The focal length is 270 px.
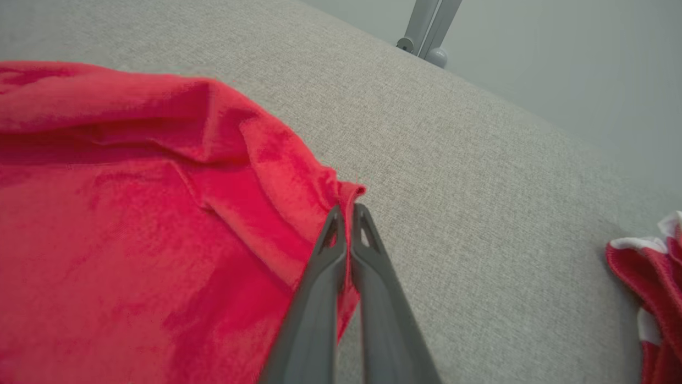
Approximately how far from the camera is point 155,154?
0.142 m

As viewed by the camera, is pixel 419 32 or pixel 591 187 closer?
pixel 591 187

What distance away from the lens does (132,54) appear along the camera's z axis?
19.1 cm

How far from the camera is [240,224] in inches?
5.08

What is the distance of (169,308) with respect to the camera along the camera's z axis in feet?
0.363

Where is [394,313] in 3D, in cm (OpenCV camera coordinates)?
(1.2, 2.8, 6.2)

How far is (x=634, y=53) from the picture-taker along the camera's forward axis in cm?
36.6

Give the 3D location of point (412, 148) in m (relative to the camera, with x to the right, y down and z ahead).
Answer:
(0.051, -0.031, 0.193)

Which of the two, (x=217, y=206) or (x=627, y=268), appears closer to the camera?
(x=217, y=206)

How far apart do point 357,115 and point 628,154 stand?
54.6 cm

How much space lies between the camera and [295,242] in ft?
0.412

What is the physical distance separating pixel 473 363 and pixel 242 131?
159mm

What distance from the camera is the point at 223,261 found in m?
0.124

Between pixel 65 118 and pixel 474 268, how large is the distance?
226 mm

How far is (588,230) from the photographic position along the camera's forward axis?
187 millimetres

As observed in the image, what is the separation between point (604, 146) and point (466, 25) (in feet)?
1.061

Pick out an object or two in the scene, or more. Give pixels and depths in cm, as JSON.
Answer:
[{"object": "garment", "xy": [124, 213], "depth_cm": 12.7}, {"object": "metal post", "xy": [427, 33], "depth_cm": 50.6}]

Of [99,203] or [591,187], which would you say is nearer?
[99,203]
